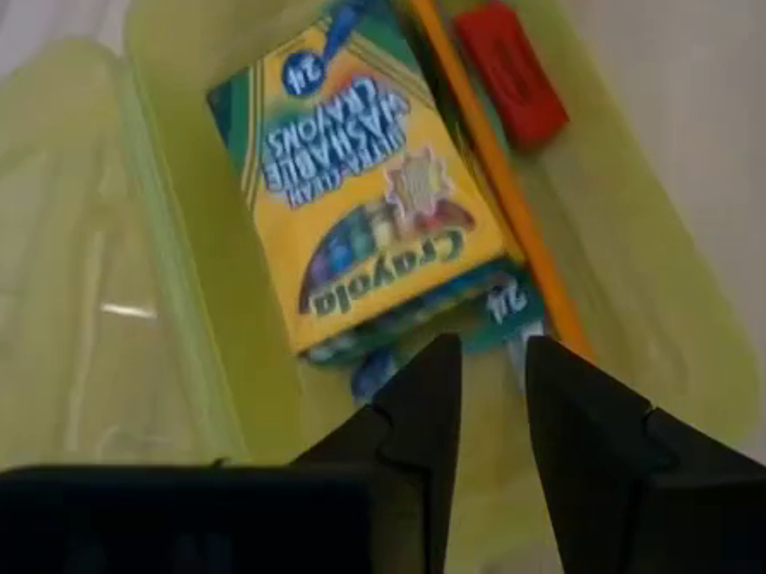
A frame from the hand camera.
Operator: If held right in front of the wrist camera, which would block more of the view, the red eraser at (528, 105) or the yellow-green crayon box at (372, 216)?
Robot: the yellow-green crayon box
Operator: Would making a life-size cutout of the red eraser as large as the yellow-green crayon box at (372, 216) really is require scaling it down?
Robot: no
